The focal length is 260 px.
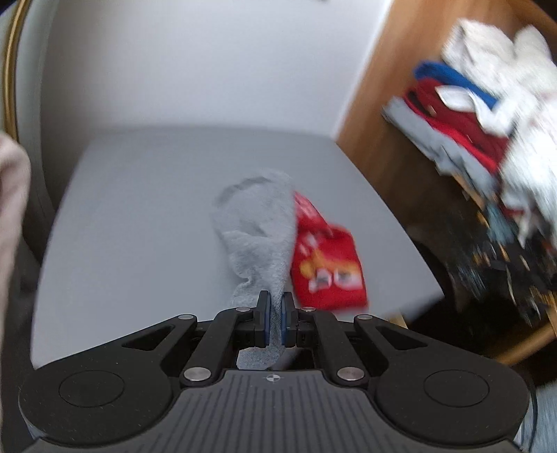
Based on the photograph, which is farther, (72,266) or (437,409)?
(72,266)

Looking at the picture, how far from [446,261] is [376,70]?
54.8 centimetres

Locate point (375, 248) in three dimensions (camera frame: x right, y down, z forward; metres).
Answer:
(0.116, 0.012, 0.295)

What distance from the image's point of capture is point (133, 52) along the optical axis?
250mm

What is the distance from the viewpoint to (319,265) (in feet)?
0.770

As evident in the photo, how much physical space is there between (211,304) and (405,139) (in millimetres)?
513

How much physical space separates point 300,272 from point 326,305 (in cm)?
3.7

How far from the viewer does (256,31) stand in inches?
11.15

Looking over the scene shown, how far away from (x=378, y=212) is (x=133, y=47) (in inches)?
16.43

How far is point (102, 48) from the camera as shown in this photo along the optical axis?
0.224m

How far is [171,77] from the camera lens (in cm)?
30.5

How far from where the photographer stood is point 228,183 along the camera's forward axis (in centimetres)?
30.3

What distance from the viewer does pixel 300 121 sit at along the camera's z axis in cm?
42.8

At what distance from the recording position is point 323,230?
0.254 metres

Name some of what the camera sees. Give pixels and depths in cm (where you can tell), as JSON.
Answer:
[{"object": "wooden floor", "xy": [379, 104], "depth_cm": 41.4}, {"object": "white wall", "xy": [194, 62], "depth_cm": 29.9}, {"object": "grey sock", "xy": [259, 227]}, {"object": "red sock", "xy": [326, 258], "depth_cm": 24.1}]

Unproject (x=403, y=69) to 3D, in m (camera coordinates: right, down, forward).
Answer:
(0.227, -0.303, 0.358)

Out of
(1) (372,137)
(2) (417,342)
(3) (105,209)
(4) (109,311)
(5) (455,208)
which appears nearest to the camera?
(2) (417,342)

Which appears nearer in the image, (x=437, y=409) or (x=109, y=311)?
(x=437, y=409)
